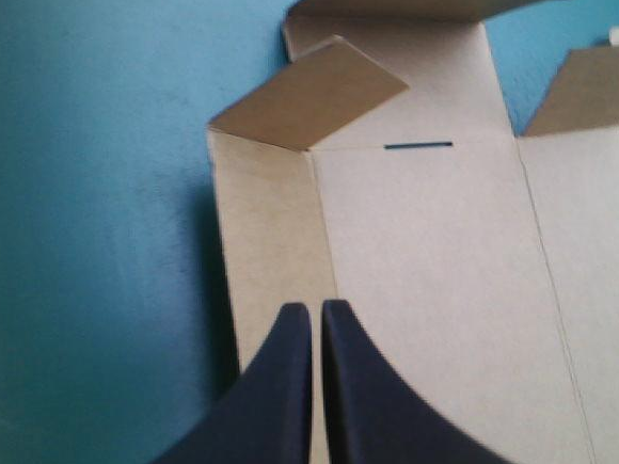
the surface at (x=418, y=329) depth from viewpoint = 38 centimeters.
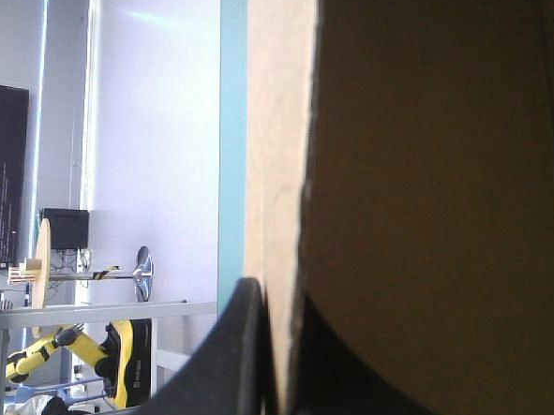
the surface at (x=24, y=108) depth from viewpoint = 379 centimeters.
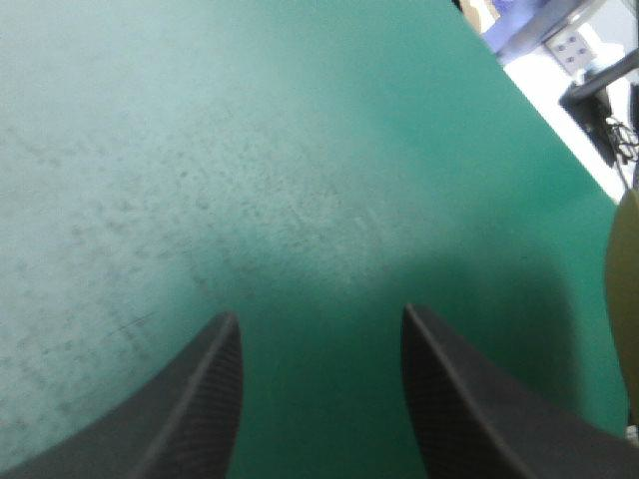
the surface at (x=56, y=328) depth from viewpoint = 26 centimeters.
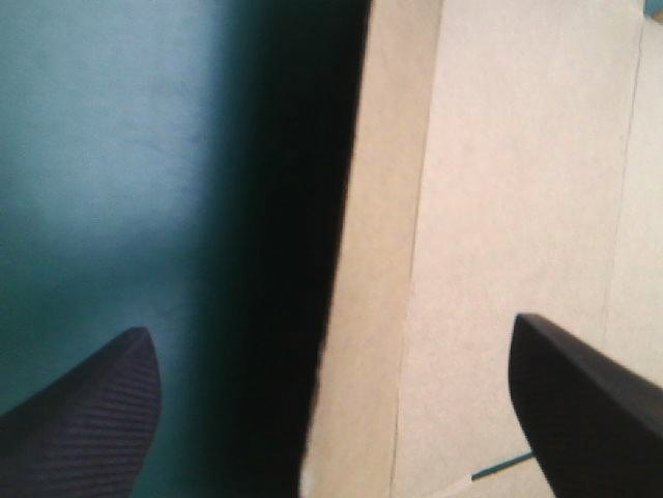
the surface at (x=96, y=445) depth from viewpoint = 9 centimeters.
